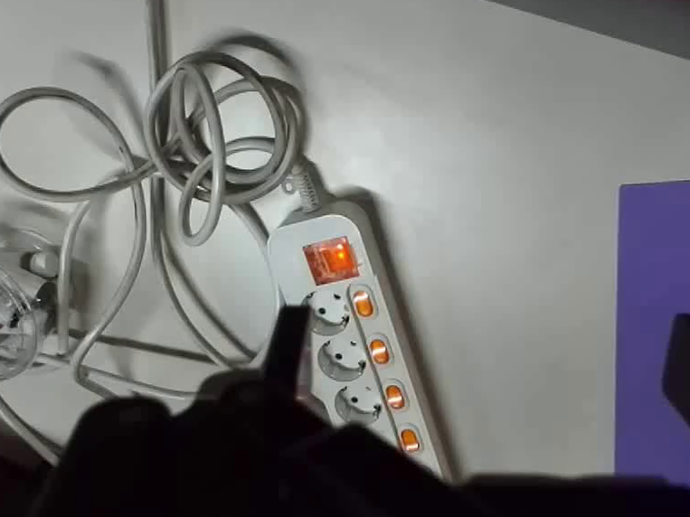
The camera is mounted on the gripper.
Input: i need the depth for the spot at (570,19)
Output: The camera is 17.0 in from the spot at (570,19).
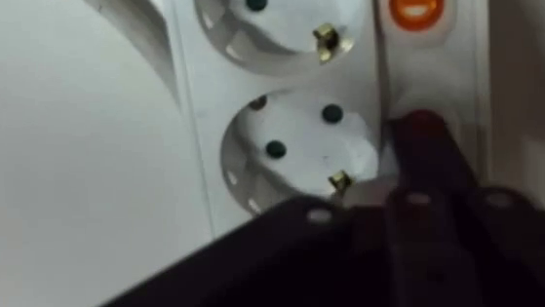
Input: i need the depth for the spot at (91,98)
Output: The camera is 8.8 in from the spot at (91,98).
